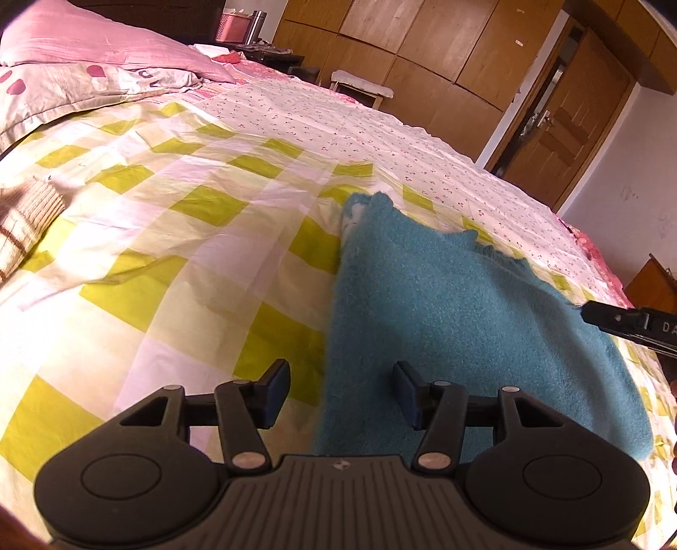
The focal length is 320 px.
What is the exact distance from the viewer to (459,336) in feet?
0.642

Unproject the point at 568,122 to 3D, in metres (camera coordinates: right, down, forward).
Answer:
(1.883, -1.425, 1.802)

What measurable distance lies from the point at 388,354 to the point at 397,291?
53mm

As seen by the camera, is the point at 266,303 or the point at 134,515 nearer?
the point at 134,515

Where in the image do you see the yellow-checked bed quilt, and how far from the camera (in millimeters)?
(169,237), 199 millimeters

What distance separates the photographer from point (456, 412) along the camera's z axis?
80 mm

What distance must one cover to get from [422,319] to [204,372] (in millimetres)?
133

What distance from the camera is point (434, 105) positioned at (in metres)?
1.732

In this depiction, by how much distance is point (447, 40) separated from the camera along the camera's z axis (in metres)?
1.413

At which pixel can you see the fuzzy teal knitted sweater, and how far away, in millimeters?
[457,313], 212 millimeters

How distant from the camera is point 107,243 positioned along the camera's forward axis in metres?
0.173

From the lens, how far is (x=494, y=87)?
155.1 cm

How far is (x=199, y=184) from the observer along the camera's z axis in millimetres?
261

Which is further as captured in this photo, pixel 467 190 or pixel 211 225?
pixel 467 190

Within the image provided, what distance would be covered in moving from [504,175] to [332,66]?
159.8cm

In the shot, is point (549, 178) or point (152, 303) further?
point (549, 178)

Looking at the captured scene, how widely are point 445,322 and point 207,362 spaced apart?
148 mm

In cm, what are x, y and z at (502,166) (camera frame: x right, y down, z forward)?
(138.8, -109.4, 228.6)

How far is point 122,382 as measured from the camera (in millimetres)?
130
